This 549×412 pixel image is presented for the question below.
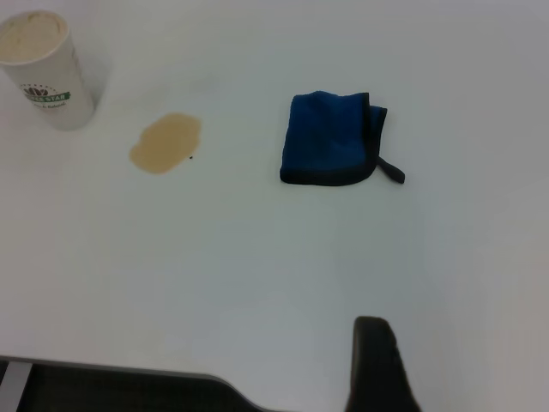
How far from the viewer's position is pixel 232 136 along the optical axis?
0.619m

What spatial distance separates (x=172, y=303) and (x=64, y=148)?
0.252 m

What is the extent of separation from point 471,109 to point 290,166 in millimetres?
229

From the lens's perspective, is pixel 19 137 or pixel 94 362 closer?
pixel 94 362

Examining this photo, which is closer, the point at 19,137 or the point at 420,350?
the point at 420,350

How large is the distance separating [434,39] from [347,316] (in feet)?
1.330

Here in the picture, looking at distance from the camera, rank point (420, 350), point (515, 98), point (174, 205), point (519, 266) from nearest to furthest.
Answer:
point (420, 350) < point (519, 266) < point (174, 205) < point (515, 98)

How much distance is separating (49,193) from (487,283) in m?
0.472

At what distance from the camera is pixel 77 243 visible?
1.812 feet

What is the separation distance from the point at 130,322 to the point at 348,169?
27.4 cm

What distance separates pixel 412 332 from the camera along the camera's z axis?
1.565 ft

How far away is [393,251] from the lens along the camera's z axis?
0.523 m

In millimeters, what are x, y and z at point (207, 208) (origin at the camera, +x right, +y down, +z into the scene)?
(-68, -2, 567)

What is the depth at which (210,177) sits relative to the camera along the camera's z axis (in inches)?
23.18

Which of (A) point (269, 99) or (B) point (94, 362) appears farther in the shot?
(A) point (269, 99)

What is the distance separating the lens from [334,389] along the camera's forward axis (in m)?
0.455

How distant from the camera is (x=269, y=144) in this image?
609mm

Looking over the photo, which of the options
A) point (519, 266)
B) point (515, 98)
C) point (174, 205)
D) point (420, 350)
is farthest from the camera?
point (515, 98)

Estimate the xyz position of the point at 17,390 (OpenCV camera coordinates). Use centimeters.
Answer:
(-22.7, 16.2, 47.3)

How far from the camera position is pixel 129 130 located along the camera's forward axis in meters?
0.635

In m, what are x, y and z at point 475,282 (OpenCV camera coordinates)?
(0.196, 0.069, 0.500)

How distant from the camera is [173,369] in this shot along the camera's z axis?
0.474 m

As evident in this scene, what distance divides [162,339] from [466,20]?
56.4cm
